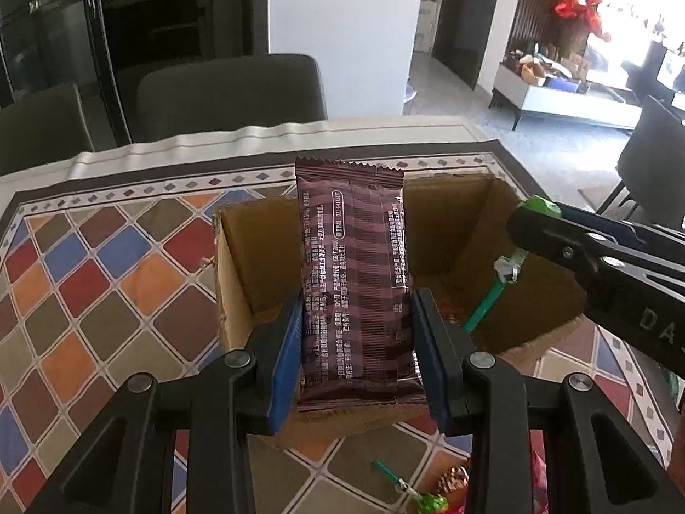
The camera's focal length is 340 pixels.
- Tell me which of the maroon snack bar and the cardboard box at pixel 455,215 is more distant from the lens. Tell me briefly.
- Farther: the cardboard box
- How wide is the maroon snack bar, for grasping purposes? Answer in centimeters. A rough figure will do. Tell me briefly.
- The maroon snack bar: about 4 centimeters.
